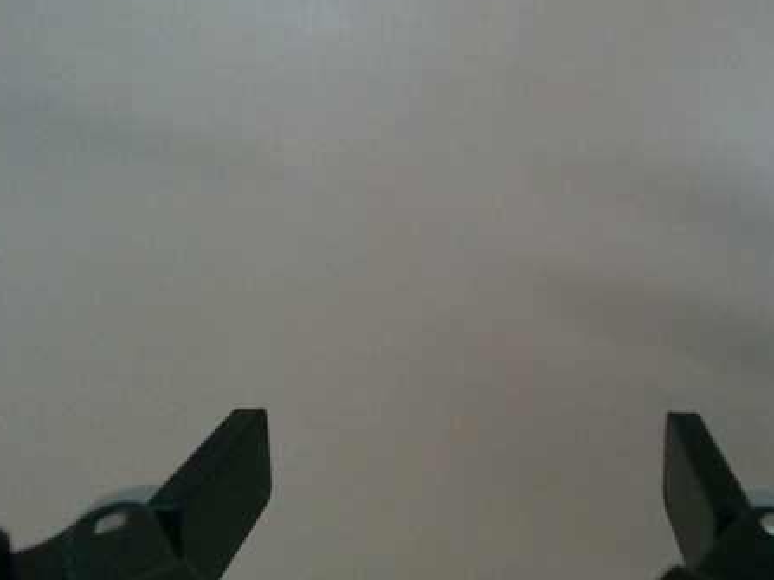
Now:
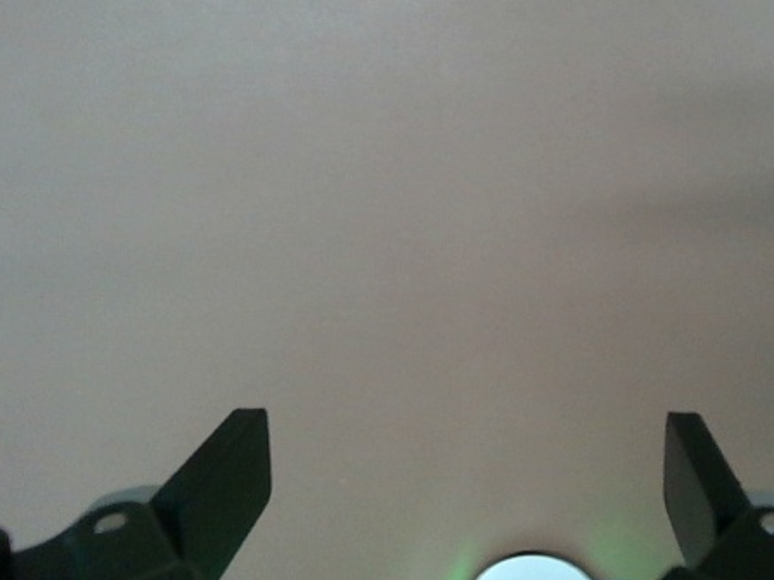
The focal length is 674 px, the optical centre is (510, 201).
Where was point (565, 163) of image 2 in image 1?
[388, 289]
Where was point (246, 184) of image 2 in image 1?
[12, 187]
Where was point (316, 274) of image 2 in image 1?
[62, 316]
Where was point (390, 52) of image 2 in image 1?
[229, 99]
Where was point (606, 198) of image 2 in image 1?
[422, 342]
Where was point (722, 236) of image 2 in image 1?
[537, 425]
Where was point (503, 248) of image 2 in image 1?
[289, 358]
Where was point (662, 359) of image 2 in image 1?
[430, 536]
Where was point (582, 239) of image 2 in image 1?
[381, 378]
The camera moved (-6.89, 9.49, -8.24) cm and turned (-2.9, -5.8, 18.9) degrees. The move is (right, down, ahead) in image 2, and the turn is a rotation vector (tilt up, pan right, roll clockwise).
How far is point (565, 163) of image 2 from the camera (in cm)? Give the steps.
Same point in image 1: (388, 289)
Lens distortion: small
With the camera's turn undone = (388, 289) rotated by (2.9, 5.8, -18.9) degrees = (486, 277)
Disparity in y = 277 - 163 = 114 px
Pixels from centre = 277 - 201 = 76 px
Depth = (focal length * move down - pixels from centre * move ahead) / disparity = (674 * 9.49 - 76 * (-8.24)) / 114 = (6396.26 - (-626.24)) / 114 = 7022.5 / 114 = 61.6 cm
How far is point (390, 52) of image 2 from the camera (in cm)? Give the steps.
Same point in image 1: (229, 99)
Lens distortion: small
With the camera's turn undone = (229, 99) rotated by (2.9, 5.8, -18.9) degrees = (281, 152)
Disparity in x = 281 - 390 = -109 px
Pixels from centre = 281 - 510 = -229 px
Depth = (focal length * move right - pixels from centre * move ahead) / disparity = (674 * (-6.89) - (-229) * (-8.24)) / (-109) = (-4643.86 - 1886.96) / (-109) = -6530.82 / (-109) = 59.9 cm
